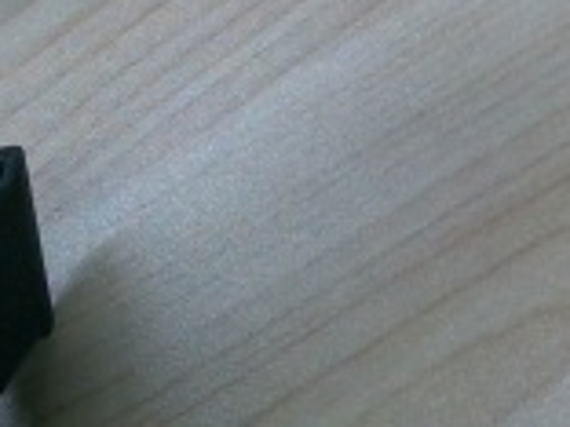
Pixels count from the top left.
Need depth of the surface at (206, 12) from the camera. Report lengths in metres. Somewhere near 0.115 m.
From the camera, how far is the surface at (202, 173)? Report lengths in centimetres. Depth: 10.6 cm.
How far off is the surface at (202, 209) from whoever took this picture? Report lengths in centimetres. Maybe 10.4 cm.
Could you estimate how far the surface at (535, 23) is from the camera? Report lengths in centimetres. About 10.9 cm from the camera.
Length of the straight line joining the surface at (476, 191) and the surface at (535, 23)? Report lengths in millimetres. About 28 mm.
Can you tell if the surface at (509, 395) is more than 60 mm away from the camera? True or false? True.
